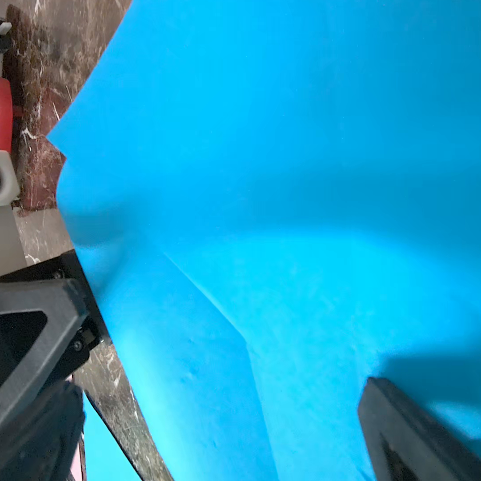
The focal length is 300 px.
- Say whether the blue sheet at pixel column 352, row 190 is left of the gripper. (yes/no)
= No
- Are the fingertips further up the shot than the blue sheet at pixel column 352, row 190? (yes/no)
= No
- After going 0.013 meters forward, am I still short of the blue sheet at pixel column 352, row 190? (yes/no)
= Yes
